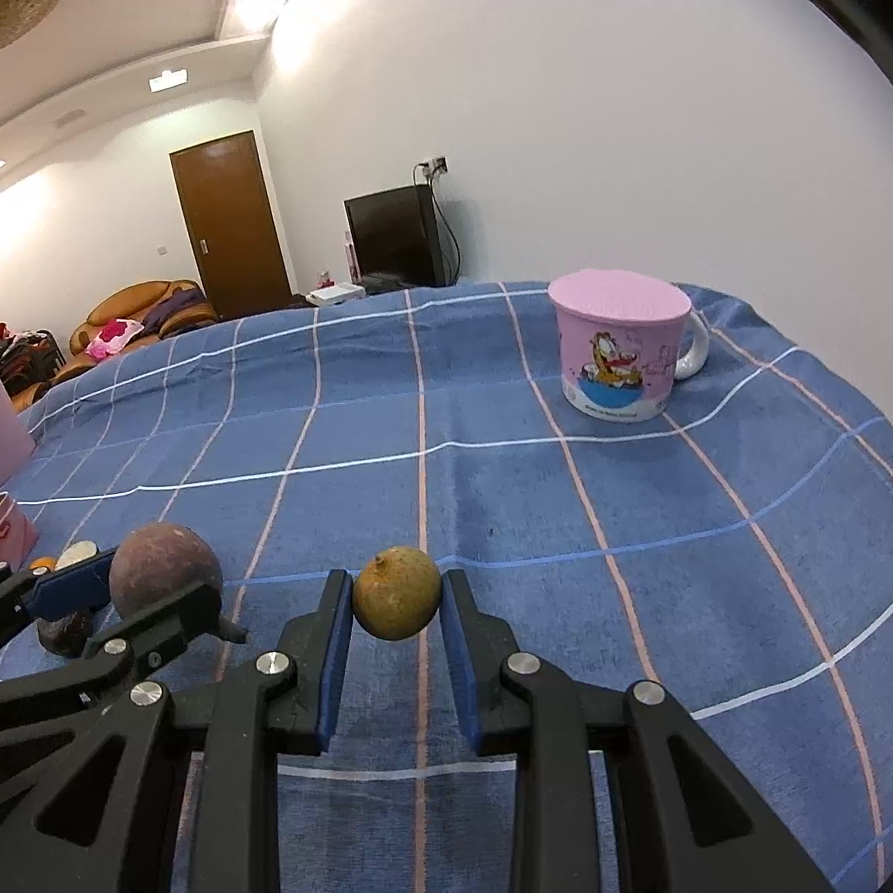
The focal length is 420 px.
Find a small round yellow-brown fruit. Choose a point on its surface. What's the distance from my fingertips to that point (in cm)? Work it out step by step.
Where the fingertips would meet: pixel (395, 589), depth ≈ 12.9 cm
Small round yellow-brown fruit: pixel (396, 602), depth ≈ 10.7 cm
Forward = object depth − fingertip depth = 10.7 − 12.9 = -2.2 cm
Right of the fingertips ≈ 0.0 cm
Down from the fingertips ≈ -0.3 cm
Straight-line distance = √(forward² + right² + down²) = √((-2.2)² + 0.0² + (-0.3)²) = 2.2 cm
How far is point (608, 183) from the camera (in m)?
0.764
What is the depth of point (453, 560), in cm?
18.2
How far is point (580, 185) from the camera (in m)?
0.848
